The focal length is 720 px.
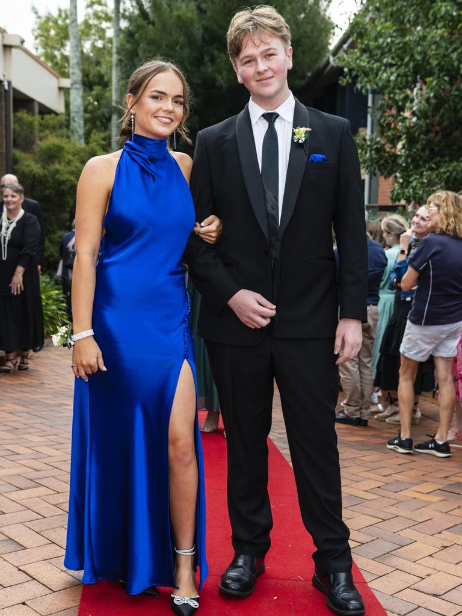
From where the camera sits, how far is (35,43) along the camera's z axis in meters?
49.2

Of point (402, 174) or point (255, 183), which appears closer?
point (255, 183)

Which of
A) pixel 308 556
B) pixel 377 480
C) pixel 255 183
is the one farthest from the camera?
pixel 377 480

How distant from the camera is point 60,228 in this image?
16062 mm

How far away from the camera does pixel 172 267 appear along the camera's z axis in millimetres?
2955

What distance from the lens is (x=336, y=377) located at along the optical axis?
3014 millimetres

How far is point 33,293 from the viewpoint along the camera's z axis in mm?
8695

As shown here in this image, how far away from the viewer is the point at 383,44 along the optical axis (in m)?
10.3

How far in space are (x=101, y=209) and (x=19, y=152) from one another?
1489 cm

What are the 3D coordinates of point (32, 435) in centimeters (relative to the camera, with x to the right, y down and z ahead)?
(-162, 104, 585)

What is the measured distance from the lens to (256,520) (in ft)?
10.1

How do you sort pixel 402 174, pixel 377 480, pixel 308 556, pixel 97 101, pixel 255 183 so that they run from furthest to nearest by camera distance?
pixel 97 101 > pixel 402 174 > pixel 377 480 > pixel 308 556 > pixel 255 183

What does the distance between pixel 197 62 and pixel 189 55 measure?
54cm

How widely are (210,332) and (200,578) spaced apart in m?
1.02

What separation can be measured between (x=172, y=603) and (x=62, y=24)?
167 ft

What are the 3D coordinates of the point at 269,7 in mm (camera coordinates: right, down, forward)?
(159, -1247, 2969)

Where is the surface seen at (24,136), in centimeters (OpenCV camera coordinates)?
(-527, -439, 1830)

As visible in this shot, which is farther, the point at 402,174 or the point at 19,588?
the point at 402,174

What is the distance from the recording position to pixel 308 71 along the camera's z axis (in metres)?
22.4

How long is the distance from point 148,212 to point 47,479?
251 cm

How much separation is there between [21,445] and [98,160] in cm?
328

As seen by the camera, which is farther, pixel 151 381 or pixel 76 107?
pixel 76 107

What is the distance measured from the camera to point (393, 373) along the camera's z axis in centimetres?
707
